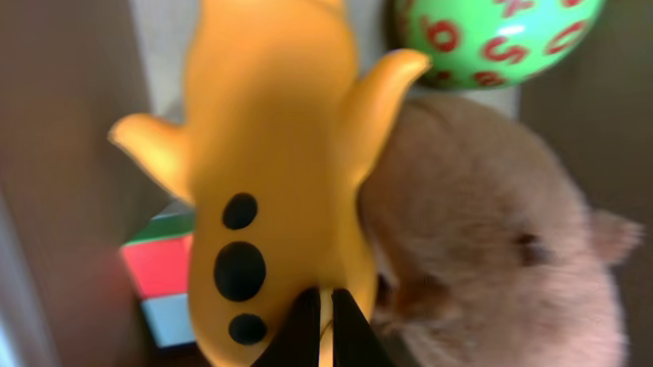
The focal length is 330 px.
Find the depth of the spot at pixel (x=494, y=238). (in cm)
About 8.0 centimetres
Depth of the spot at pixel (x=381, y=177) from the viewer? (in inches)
About 3.9 inches
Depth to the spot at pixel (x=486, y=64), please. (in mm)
About 108 millimetres
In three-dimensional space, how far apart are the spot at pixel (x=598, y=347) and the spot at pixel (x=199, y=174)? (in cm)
About 11.3 centimetres
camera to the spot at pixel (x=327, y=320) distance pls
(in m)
About 0.089 metres
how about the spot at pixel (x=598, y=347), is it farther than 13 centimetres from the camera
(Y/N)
N
